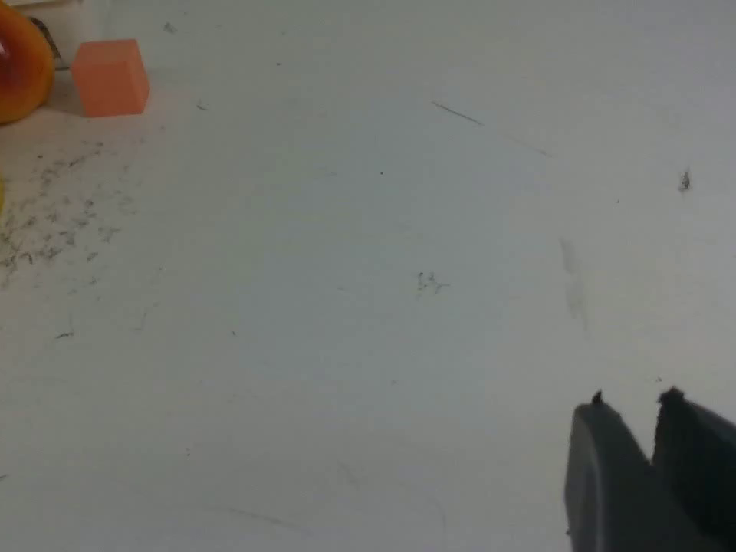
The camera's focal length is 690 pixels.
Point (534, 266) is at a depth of 32.3 cm.
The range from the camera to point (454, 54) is 48.5 cm.
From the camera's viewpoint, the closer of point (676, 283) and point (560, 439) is point (560, 439).
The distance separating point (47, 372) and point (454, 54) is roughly 33.7 cm.
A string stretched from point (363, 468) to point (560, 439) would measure 7.3 cm.
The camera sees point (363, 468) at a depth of 25.1 cm.
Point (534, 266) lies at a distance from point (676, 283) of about 6.0 cm.
